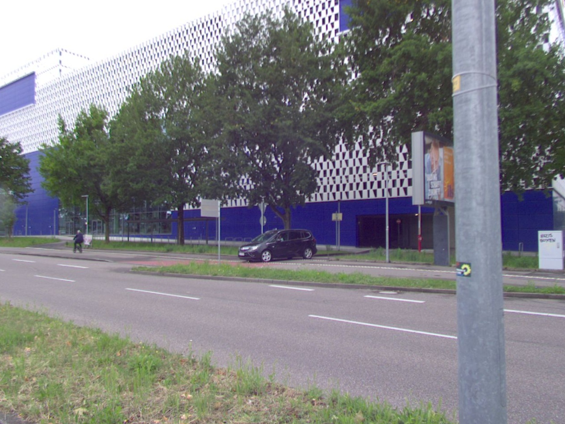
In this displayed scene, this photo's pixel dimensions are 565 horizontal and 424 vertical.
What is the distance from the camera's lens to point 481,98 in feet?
6.35

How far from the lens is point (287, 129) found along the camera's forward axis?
93.3 feet

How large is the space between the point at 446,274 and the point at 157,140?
25.0 metres

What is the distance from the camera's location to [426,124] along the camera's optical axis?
89.9ft

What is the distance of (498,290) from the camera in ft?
39.6

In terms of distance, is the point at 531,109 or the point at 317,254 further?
the point at 317,254

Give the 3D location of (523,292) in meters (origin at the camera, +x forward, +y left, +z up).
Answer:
(11.78, -6.13, -2.01)

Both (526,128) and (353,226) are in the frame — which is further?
(353,226)

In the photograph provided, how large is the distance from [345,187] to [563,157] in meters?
22.4

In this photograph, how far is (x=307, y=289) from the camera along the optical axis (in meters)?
12.7

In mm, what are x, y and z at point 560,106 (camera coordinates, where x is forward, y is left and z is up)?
(20281, -12019, 4455)

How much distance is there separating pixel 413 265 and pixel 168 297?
12.7m

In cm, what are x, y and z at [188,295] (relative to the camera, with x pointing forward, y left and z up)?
(1089, 233, -200)

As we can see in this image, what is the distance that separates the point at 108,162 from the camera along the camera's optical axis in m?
36.0

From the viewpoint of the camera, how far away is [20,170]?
188 feet

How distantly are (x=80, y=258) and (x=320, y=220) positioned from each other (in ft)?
79.4

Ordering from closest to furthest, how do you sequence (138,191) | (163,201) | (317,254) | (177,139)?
(317,254) → (177,139) → (163,201) → (138,191)

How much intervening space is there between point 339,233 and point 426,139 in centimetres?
2665

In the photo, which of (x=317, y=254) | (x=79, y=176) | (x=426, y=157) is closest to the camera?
(x=426, y=157)

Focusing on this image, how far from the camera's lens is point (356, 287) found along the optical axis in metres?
13.0

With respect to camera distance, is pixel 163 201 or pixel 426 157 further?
pixel 163 201

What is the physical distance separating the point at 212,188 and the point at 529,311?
926 inches

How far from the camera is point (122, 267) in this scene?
22203 mm
